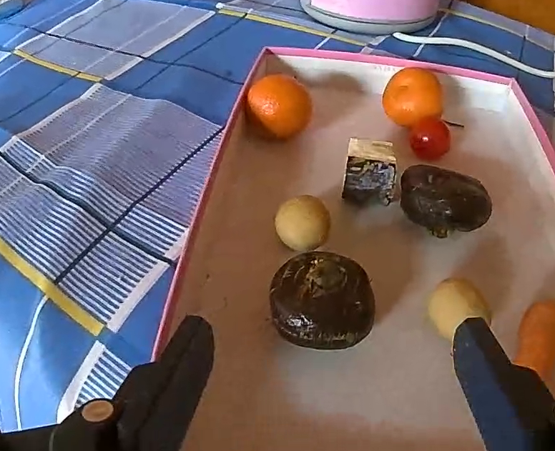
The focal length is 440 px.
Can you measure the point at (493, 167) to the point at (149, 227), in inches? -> From the point at (493, 167) to the point at (149, 227) it is 8.0in.
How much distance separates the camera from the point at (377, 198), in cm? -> The depth of the point at (377, 198) is 21.0cm.
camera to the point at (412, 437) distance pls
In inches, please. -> The point at (412, 437) sits 5.7in from the camera.
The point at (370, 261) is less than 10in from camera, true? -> yep
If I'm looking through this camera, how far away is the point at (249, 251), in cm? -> The point at (249, 251) appears at a camera distance of 20.4cm.
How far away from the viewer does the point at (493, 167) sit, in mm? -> The point at (493, 167) lies at roughly 245mm from the camera.
